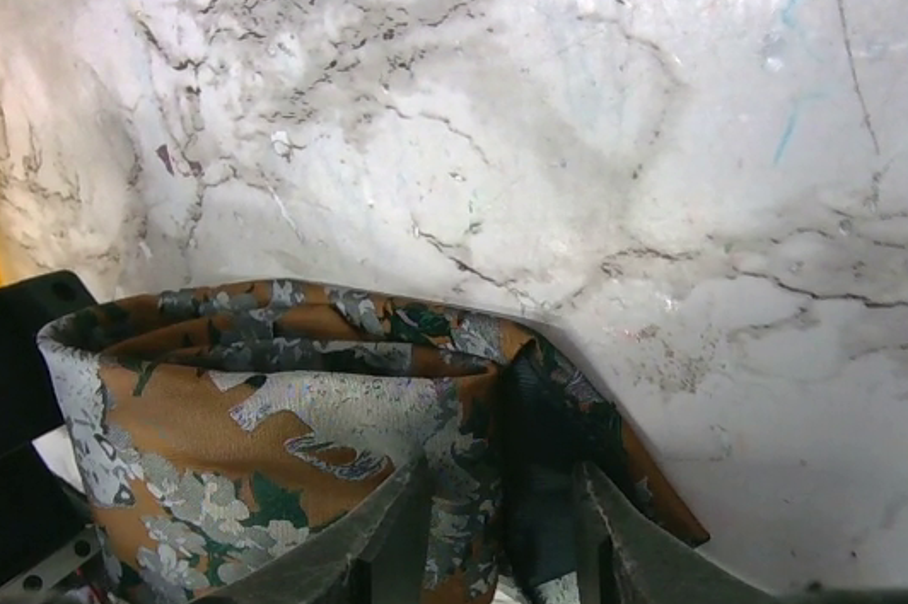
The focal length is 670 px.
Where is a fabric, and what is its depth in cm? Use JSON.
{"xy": [238, 413], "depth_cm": 14.0}
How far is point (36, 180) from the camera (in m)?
0.271
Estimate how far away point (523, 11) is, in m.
0.118
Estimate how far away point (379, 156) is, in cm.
15.2
